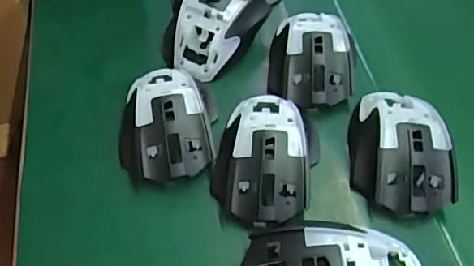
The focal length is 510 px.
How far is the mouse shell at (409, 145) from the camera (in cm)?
37.6
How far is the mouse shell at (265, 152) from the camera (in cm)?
37.8
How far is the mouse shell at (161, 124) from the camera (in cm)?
40.0
